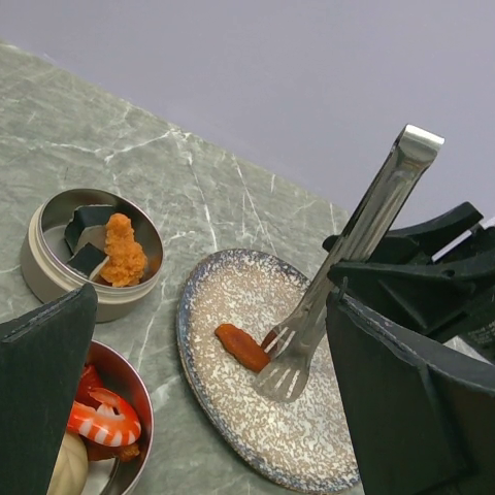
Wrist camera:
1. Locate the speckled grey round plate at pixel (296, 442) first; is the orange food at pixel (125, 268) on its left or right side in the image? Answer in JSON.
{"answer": "left"}
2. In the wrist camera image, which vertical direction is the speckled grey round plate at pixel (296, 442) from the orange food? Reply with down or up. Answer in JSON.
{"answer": "down"}
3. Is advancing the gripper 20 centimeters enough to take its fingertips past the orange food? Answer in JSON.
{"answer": true}
